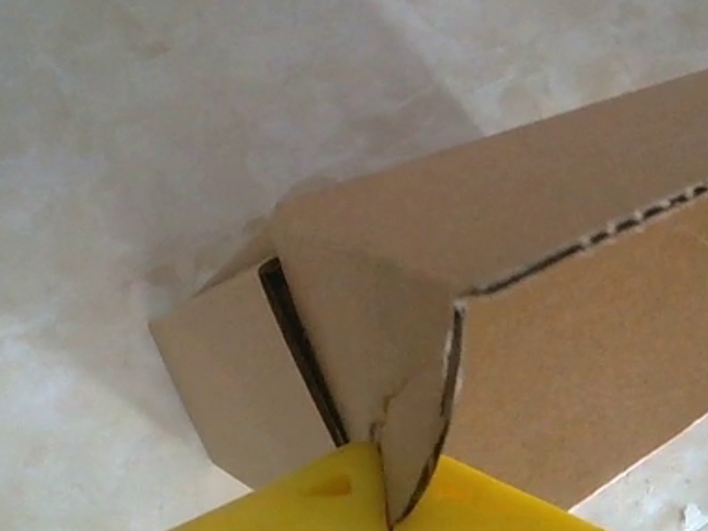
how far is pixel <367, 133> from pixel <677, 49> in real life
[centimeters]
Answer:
Approximately 16.9 cm.
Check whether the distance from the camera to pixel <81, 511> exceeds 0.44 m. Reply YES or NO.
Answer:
NO
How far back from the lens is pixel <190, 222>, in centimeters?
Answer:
24.6 cm or so.
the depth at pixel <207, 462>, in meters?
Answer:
It's roughly 0.243 m from the lens.
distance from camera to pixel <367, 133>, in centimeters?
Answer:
The camera is 27.2 cm from pixel <367, 133>.
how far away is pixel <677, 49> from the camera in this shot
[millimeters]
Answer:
Around 335 mm.
